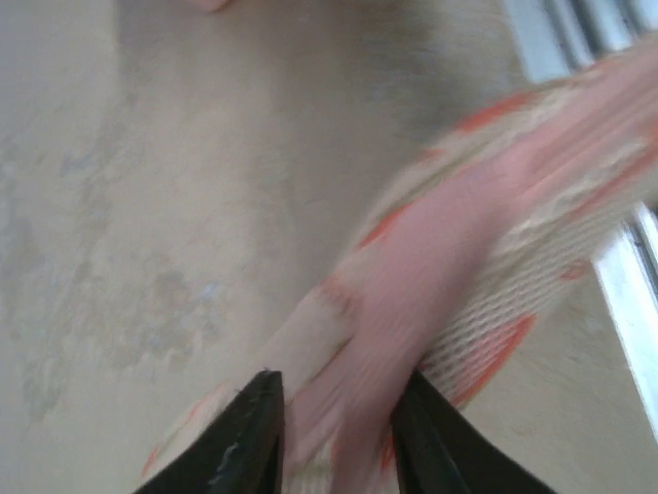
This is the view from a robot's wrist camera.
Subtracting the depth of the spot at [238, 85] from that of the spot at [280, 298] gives -5.3 cm.
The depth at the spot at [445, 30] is 27.1 cm.
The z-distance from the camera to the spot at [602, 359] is 20.4 cm.
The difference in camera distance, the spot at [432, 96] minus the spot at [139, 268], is -11.1 cm.
